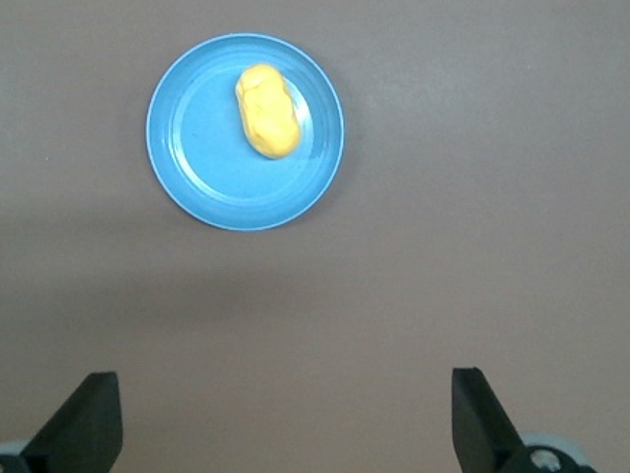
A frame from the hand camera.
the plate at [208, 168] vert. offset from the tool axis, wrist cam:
0.7 in up
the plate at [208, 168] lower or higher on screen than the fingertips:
higher
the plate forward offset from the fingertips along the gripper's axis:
16.5 in
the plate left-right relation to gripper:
left
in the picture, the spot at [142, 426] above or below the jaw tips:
below
